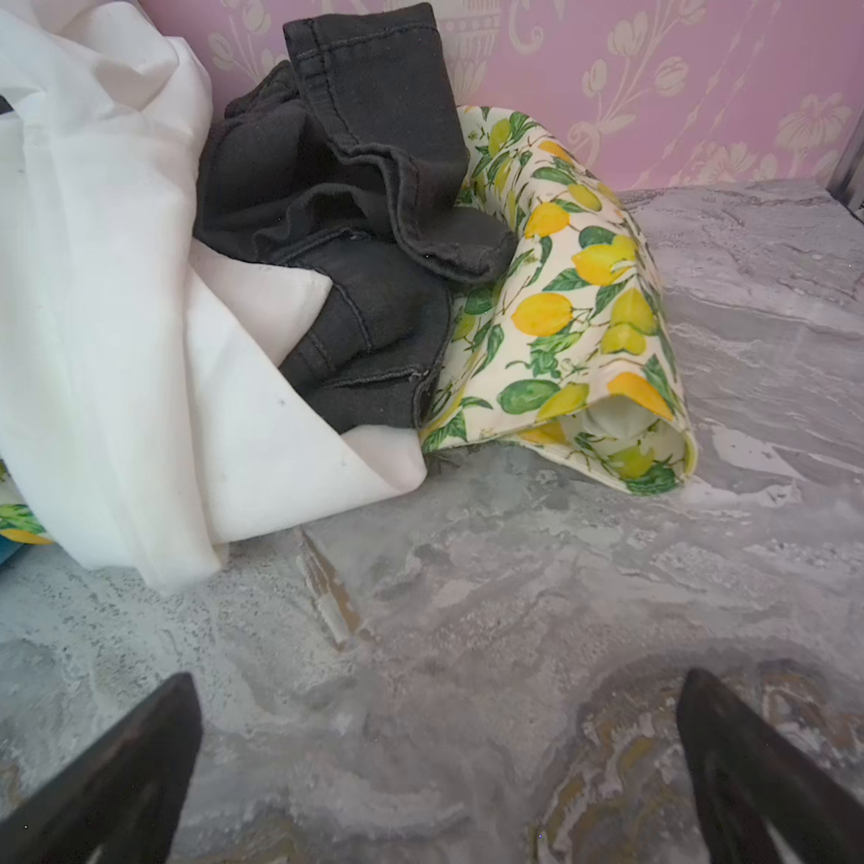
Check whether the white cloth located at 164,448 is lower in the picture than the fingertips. No
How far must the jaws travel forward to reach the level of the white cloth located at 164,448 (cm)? About 7.2 cm
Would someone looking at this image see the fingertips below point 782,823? No
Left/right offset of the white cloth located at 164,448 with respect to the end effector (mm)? Left 83 mm
